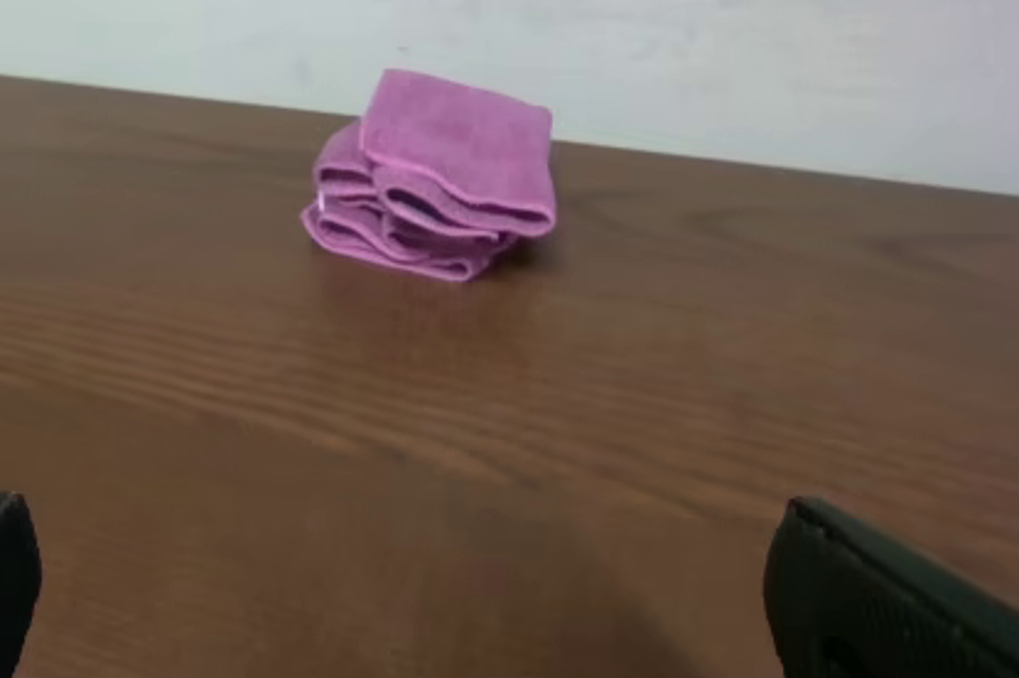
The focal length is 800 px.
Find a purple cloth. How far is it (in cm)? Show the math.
Position in the image: (430, 170)
Edges: (323, 151), (552, 205)
Size in pixels = √((552 - 323)² + (205 - 151)²) = 235 px
Physical size ≈ 13.3 cm
Distance = focal length × physical size / size in pixels = 800 × 13.3 / 235 = 45.3 cm
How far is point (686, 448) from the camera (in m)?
0.339
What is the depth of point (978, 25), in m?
0.529
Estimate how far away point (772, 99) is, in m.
0.586
